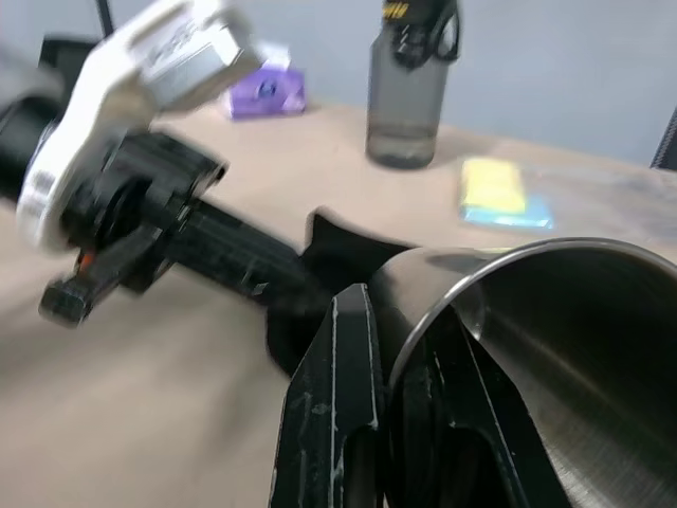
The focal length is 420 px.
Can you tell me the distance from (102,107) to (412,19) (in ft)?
1.13

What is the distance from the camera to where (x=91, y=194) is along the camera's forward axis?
15.4 cm

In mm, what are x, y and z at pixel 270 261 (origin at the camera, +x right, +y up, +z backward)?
(-26, -3, -167)

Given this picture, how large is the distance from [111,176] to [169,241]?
1.24 inches

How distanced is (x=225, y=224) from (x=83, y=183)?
0.179 ft

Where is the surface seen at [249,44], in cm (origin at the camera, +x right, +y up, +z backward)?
(-3.3, 7.8, -15.4)

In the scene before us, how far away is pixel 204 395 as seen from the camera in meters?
0.20

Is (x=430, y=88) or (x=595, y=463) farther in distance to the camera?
(x=430, y=88)

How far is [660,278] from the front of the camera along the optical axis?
6.9 centimetres

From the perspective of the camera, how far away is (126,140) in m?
0.16

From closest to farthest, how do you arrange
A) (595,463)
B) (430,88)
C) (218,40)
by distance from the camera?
(595,463)
(218,40)
(430,88)

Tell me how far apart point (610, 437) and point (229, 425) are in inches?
5.87

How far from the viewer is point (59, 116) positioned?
0.529 ft

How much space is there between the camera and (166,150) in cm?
16.3

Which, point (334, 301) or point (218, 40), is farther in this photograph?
point (218, 40)

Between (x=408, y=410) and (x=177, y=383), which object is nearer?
(x=408, y=410)

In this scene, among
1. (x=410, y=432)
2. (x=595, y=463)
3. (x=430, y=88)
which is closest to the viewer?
(x=410, y=432)

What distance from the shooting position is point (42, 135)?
15.6 centimetres

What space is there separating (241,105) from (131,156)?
49.8cm

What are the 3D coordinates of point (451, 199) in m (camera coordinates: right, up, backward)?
(0.113, 0.056, -0.416)

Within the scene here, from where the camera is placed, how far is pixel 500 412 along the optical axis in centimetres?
5.9

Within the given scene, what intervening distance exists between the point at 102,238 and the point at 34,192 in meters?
0.03

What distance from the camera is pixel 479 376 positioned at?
6.3 cm
